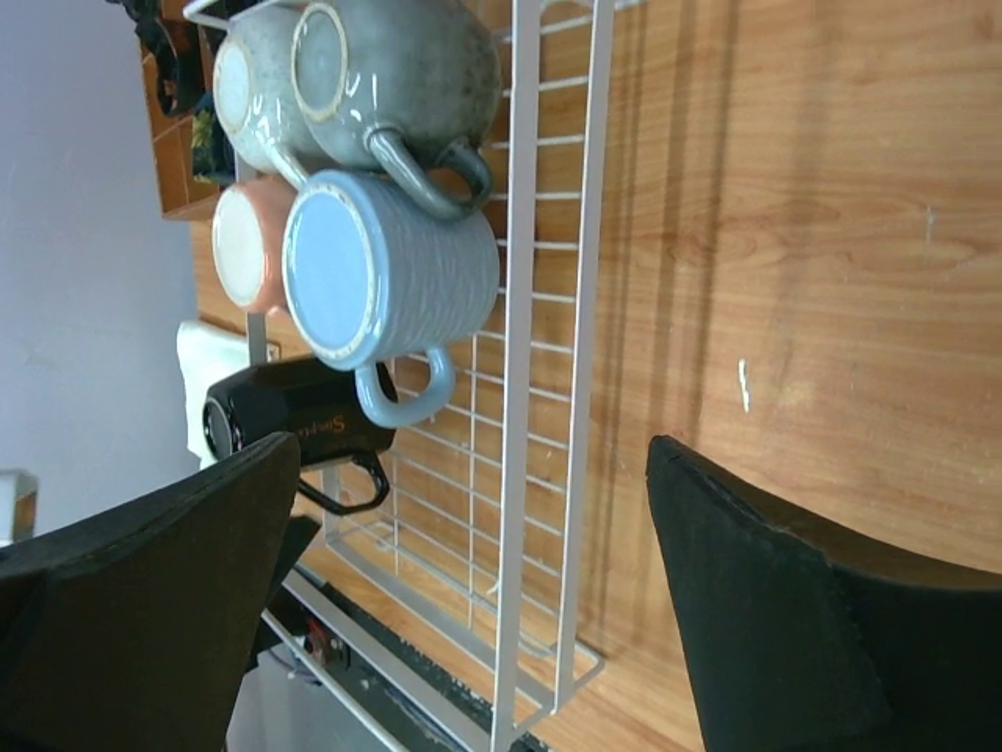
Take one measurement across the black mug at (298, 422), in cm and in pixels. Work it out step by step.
Physical size ≈ 12.0 cm
Opposite edges: (216, 383), (377, 460)
Apparent size = √((377 − 216)² + (460 − 383)²) = 178 px
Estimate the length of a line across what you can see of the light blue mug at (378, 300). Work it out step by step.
Physical size ≈ 11.2 cm
Opposite edges: (283, 266), (470, 334)
Apparent size = √((470 − 283)² + (334 − 266)²) = 199 px
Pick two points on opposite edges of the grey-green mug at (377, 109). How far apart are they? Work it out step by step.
Physical size ≈ 9.8 cm
Opposite edges: (301, 109), (495, 109)
Apparent size = 495 − 301 = 194 px
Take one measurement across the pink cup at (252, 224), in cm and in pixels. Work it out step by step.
Physical size ≈ 8.1 cm
Opposite edges: (246, 311), (256, 178)
Apparent size = √((256 − 246)² + (311 − 178)²) = 133 px
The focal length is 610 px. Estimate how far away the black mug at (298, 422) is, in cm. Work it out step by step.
Distance = focal length × physical size ÷ apparent size = 610 × 12.0 ÷ 178 = 41.1 cm
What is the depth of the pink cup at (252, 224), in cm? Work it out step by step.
Distance = focal length × physical size ÷ apparent size = 610 × 8.1 ÷ 133 = 37.2 cm
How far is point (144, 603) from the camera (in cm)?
8.5
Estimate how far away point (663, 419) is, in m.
0.34
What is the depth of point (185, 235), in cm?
81.9
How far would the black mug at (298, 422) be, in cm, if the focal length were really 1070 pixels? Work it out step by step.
Distance = focal length × physical size ÷ apparent size = 1070 × 12.0 ÷ 178 = 72.1 cm
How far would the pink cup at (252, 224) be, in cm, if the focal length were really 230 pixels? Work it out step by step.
Distance = focal length × physical size ÷ apparent size = 230 × 8.1 ÷ 133 = 14.0 cm
